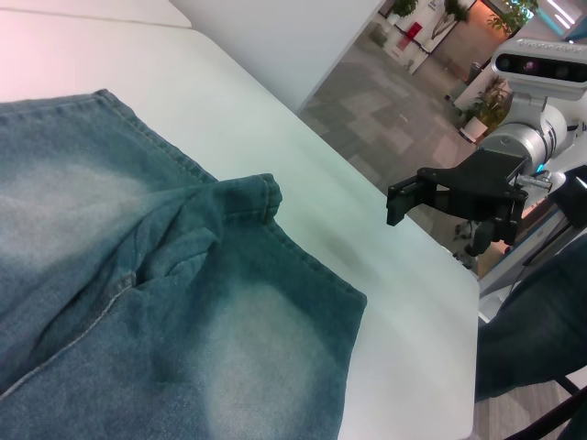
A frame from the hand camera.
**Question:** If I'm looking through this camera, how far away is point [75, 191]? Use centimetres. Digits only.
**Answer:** 39.0

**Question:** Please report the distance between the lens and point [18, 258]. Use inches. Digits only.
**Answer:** 12.1

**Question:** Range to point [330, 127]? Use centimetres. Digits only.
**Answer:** 370.2

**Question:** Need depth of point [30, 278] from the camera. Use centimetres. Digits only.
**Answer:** 30.1

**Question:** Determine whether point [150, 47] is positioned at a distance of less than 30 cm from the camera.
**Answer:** no

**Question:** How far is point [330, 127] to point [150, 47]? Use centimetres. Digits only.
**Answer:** 306.6

